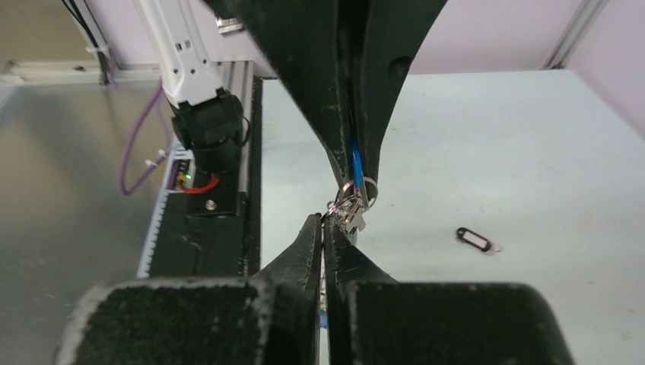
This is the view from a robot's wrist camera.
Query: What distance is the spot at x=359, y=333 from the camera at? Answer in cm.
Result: About 3.2 cm
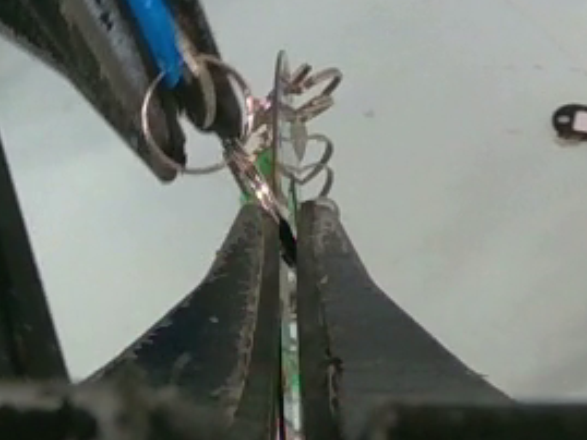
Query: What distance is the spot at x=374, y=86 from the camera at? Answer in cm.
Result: About 52.7 cm
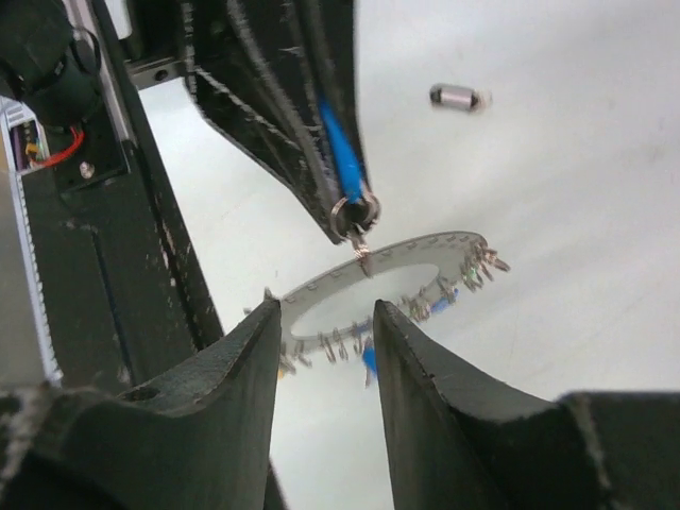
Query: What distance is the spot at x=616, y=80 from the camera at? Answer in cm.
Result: About 46.5 cm
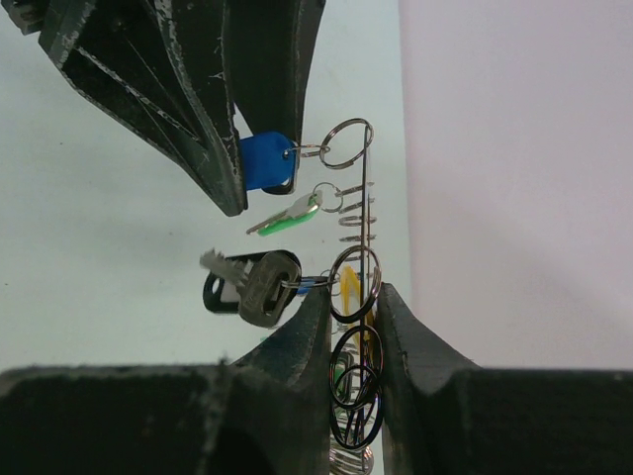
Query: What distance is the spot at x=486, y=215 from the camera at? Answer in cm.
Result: About 67.7 cm
